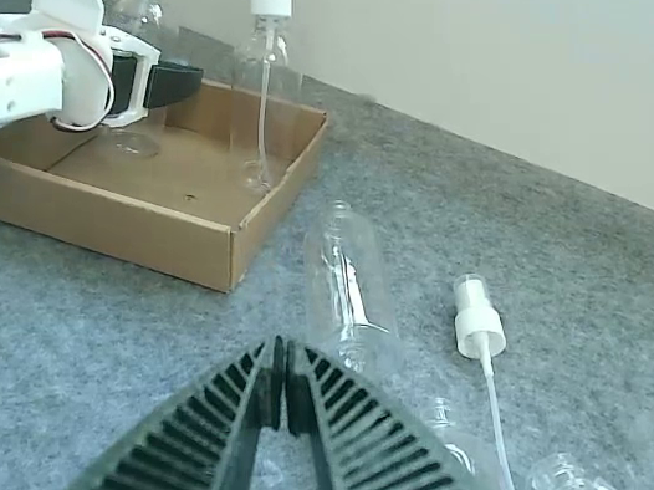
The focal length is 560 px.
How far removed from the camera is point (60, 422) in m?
0.221

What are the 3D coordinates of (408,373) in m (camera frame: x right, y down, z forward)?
(0.038, 0.061, 0.264)

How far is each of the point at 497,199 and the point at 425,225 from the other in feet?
0.229

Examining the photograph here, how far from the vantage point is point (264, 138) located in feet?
1.106

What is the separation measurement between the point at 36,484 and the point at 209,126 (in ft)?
0.854

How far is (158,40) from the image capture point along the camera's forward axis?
33.4cm

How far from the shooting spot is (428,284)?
0.316 meters

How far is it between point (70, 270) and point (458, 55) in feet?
1.058

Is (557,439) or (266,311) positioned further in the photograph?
(266,311)

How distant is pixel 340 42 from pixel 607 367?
0.339 m

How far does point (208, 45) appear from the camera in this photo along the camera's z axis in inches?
21.44

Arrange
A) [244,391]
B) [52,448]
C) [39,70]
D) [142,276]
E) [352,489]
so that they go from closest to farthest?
[352,489] < [244,391] < [52,448] < [39,70] < [142,276]

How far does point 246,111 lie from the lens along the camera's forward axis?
329 millimetres

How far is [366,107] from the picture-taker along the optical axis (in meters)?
0.482

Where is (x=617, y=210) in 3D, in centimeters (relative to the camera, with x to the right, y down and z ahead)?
(20.9, -2.5, 40.6)

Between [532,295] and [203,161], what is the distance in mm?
226

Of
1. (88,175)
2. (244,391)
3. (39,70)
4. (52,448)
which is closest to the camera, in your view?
(244,391)

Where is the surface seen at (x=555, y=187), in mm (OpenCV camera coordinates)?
(170, -43, 420)

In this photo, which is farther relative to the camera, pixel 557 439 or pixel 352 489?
pixel 557 439

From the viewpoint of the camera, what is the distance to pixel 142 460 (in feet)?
0.286

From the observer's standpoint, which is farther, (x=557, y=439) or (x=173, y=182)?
(x=173, y=182)

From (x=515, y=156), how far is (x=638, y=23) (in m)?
0.122

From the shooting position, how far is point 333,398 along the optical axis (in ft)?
0.346
